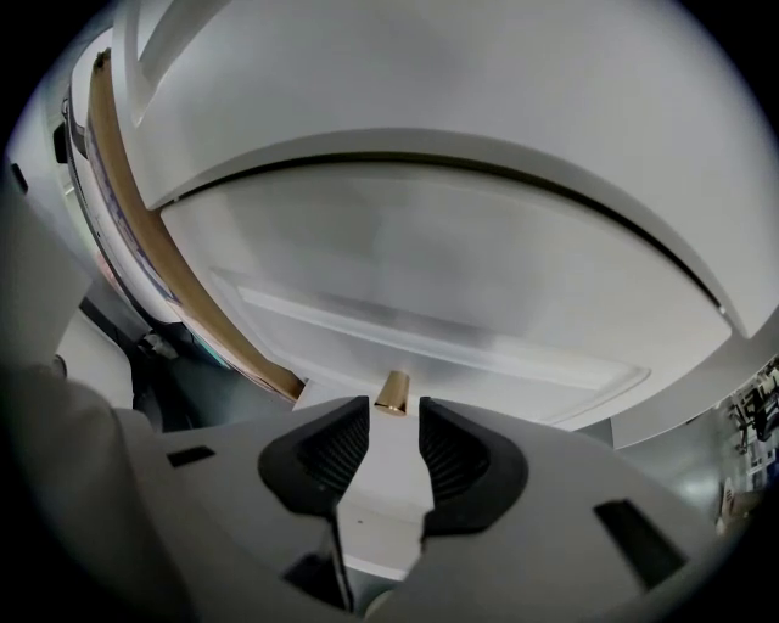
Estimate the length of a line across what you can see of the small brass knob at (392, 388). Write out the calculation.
Actual size ≈ 2.8 cm
Edges: (389, 413), (395, 370)
Size in the image = sqrt((395 - 389)^2 + (413 - 370)^2) = 43 px
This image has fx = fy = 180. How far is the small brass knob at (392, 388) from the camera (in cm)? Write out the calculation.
Depth = focal length * actual size / size in the image = 180 * 2.8 / 43 = 11.7 cm
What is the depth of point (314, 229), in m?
0.066
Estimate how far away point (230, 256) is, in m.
0.094
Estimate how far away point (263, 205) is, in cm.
6.2
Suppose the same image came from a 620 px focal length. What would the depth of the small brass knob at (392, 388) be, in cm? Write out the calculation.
Depth = focal length * actual size / size in the image = 620 * 2.8 / 43 = 40.4 cm
